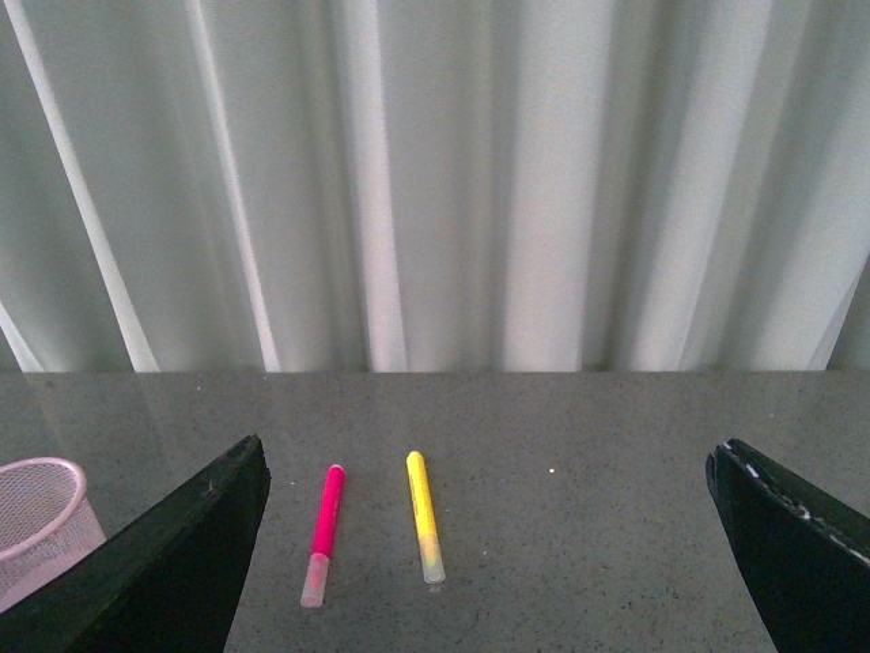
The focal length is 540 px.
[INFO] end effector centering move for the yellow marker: Left by 18 millimetres, down by 285 millimetres
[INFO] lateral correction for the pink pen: Left by 97 millimetres
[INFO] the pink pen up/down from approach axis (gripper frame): Down by 286 millimetres
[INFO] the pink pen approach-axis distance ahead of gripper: 228 millimetres
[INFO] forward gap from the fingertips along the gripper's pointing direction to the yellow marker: 235 millimetres
